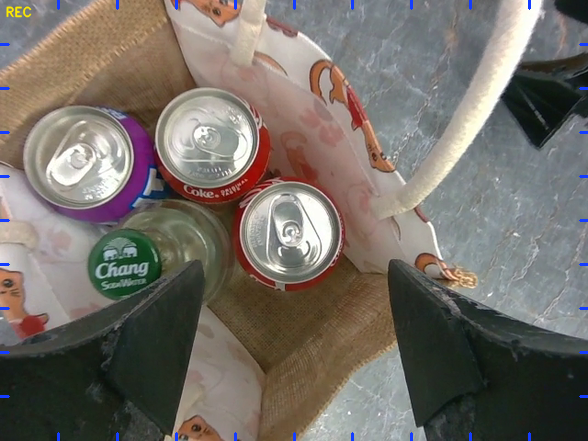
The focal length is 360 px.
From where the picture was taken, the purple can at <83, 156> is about 18.3 centimeters away.
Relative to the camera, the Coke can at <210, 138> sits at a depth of 18.7 centimeters.
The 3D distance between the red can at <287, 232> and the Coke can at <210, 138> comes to 6.3 centimeters.
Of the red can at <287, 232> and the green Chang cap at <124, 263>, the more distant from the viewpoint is the red can.
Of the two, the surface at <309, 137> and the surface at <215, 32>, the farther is the surface at <309, 137>.
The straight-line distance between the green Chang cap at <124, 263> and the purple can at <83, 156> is 8.5 centimeters.
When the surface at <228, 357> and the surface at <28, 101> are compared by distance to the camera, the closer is the surface at <28, 101>.
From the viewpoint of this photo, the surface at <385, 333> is 16.3 centimeters away.
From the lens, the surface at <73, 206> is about 18.2 centimeters away.
